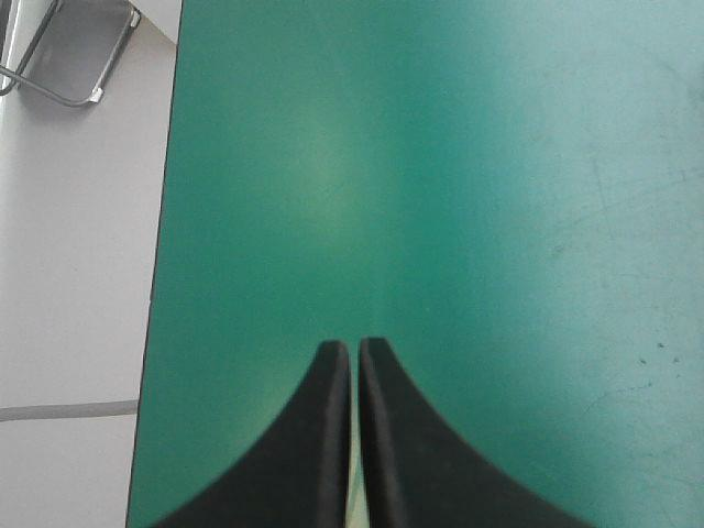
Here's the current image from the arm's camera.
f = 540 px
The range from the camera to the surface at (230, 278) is 43.5 cm.
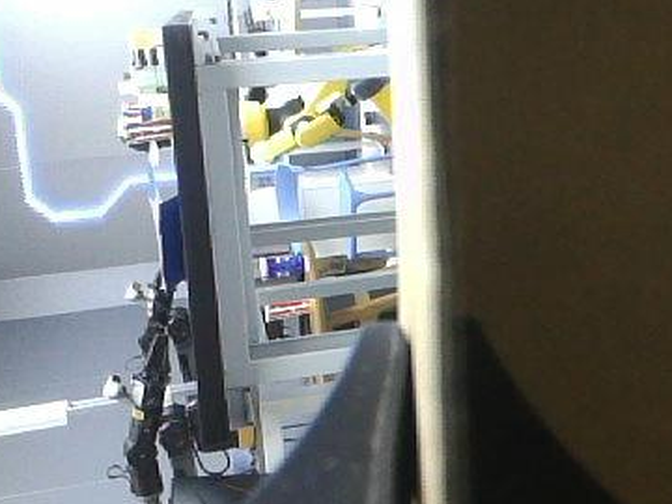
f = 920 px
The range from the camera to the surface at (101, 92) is 652.2 cm.
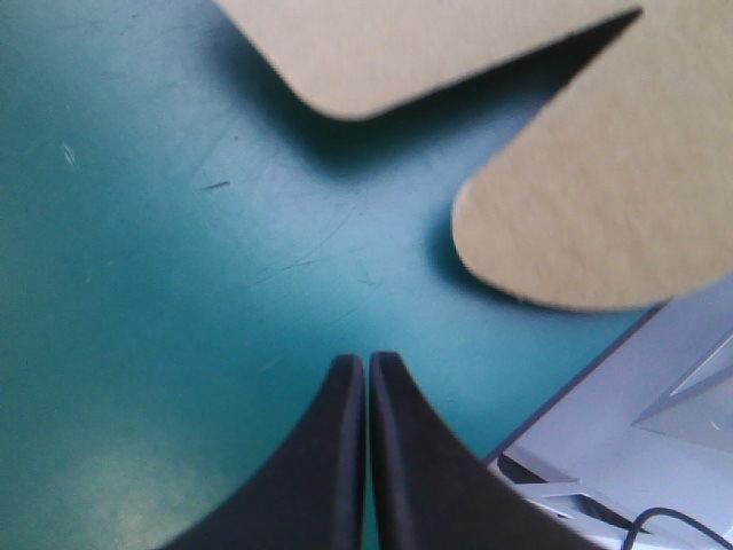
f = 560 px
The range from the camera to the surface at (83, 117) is 19.5 cm.
